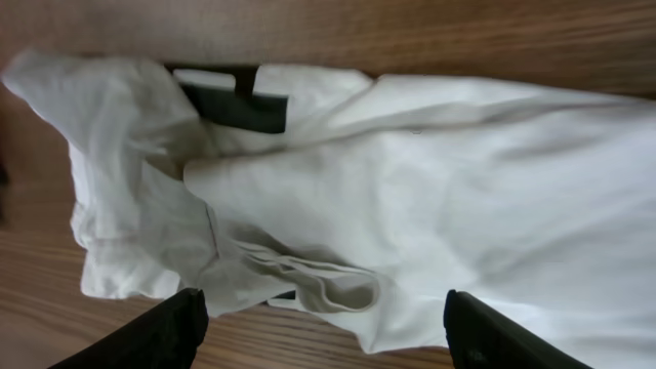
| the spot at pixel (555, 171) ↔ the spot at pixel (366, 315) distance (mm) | 115 |
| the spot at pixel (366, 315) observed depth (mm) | 181 |
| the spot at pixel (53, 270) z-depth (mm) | 336 |
